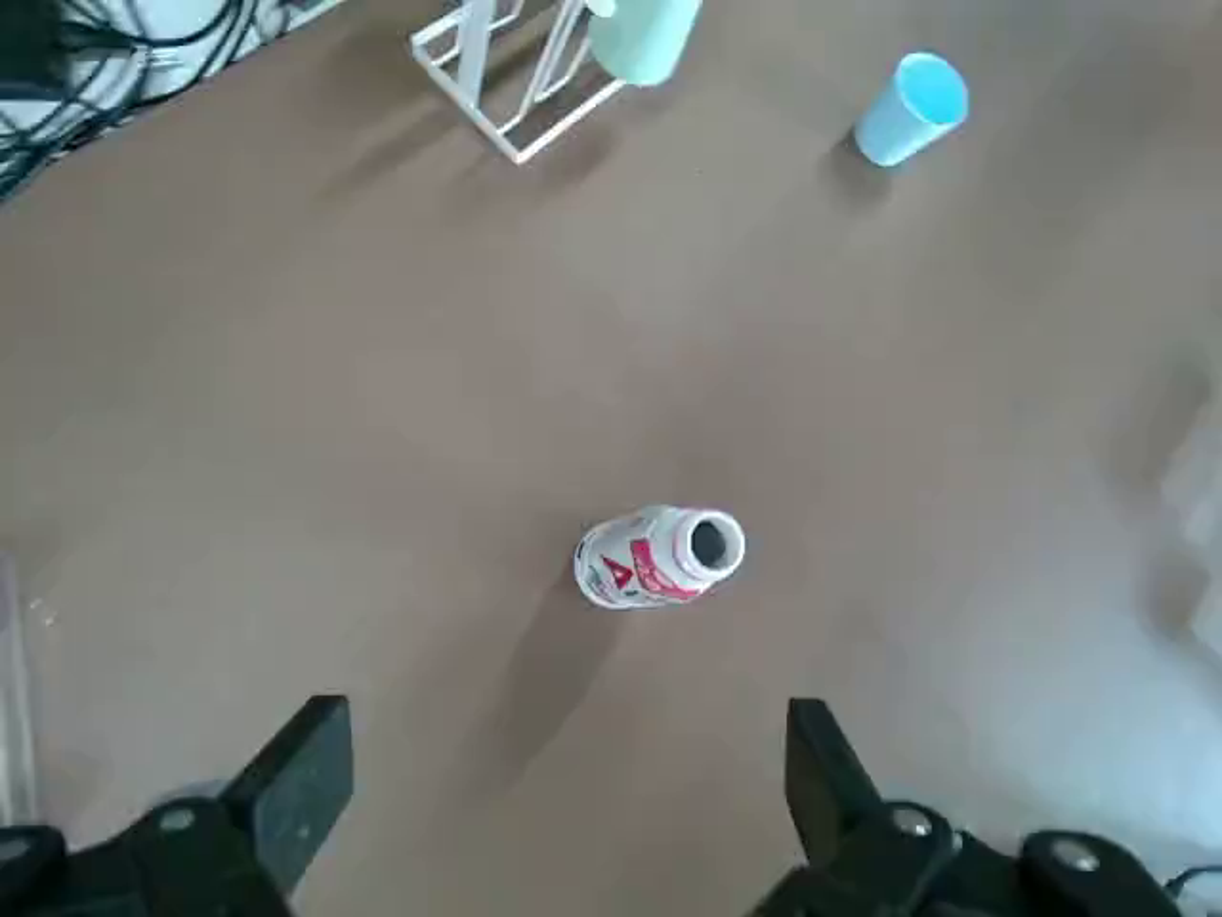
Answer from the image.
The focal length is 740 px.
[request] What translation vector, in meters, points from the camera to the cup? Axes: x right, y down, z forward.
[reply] [0.269, -0.327, 0.668]
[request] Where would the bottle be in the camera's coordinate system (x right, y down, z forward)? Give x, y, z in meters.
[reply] [0.026, 0.051, 0.426]
